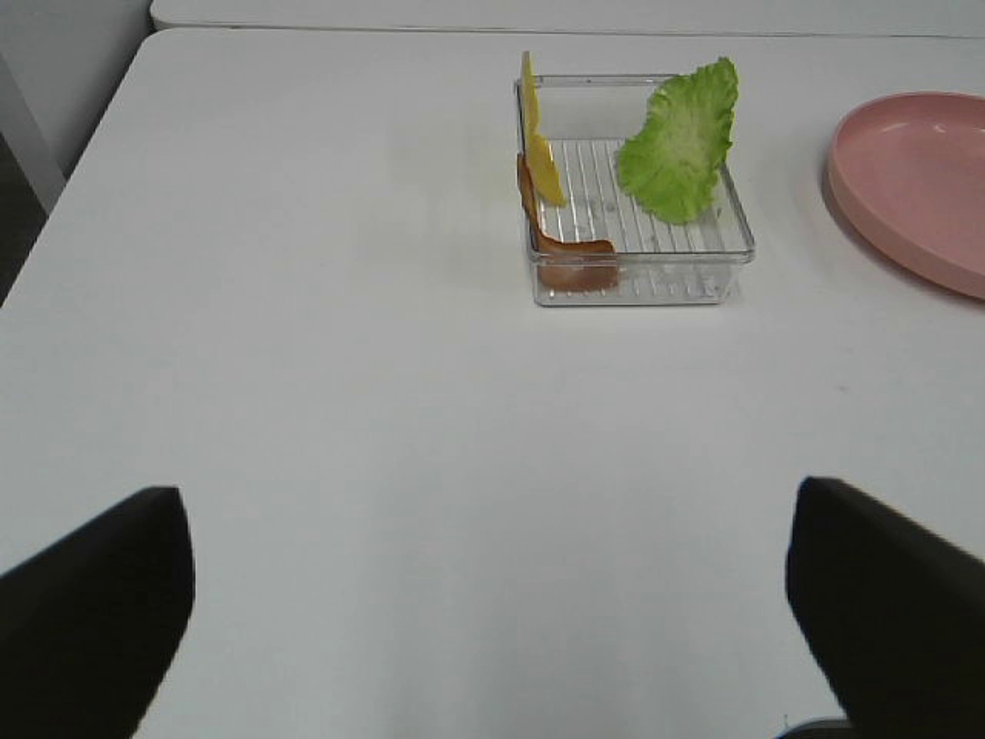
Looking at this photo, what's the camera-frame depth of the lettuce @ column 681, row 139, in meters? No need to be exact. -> about 0.51m
